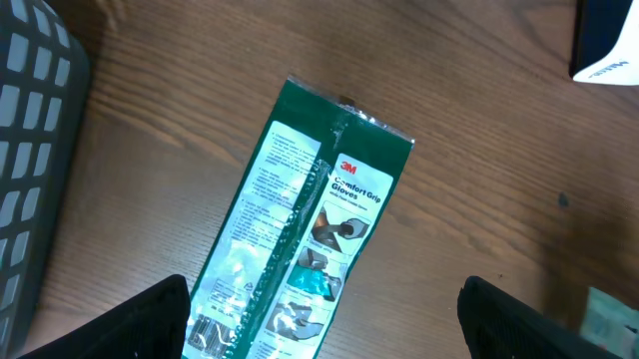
Question: Quick one: depth of the spot at pixel (166, 184) in centimetres?
Answer: ~31.0 cm

Question: Quick one: depth of the spot at pixel (520, 57) in centimetres?
Answer: ~33.0 cm

Question: Quick one: depth of the spot at pixel (564, 101) in centimetres?
Answer: ~33.5 cm

Question: Quick one: depth of the spot at pixel (244, 260) in centimetres?
Answer: ~30.6 cm

